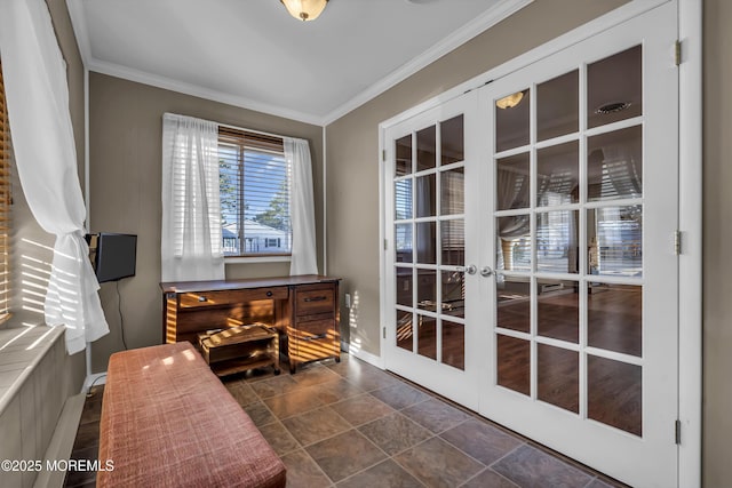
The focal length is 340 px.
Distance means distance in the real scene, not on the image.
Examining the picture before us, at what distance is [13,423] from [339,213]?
9.17ft

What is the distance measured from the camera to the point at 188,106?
10.0 feet

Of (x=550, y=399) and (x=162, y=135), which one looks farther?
(x=162, y=135)

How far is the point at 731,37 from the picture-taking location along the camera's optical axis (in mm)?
1279

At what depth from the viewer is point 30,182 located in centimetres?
142

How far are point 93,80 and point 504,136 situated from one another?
308cm

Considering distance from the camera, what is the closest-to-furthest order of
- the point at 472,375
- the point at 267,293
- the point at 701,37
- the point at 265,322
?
1. the point at 701,37
2. the point at 472,375
3. the point at 267,293
4. the point at 265,322

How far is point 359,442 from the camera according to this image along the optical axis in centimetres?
192

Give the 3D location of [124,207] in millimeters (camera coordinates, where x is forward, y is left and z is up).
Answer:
(2748, 1958, 296)

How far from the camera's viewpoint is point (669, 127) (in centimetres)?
142

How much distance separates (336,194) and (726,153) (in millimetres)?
2877

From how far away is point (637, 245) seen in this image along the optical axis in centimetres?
153

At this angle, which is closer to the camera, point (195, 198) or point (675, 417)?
point (675, 417)

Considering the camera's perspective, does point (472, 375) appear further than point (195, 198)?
No

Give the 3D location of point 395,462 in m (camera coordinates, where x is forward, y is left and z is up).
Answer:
(1.75, -0.15, -1.12)

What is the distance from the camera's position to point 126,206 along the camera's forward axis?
9.05 feet

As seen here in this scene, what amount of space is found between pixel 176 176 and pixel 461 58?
2451 millimetres

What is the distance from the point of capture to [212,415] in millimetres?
1220

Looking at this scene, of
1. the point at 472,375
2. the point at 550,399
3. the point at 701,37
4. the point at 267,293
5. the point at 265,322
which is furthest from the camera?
the point at 265,322

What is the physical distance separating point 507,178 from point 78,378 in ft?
10.1

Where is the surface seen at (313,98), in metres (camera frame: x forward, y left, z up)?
(3.31, 0.51, 1.41)

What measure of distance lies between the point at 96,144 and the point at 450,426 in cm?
327

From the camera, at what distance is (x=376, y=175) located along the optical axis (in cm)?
306
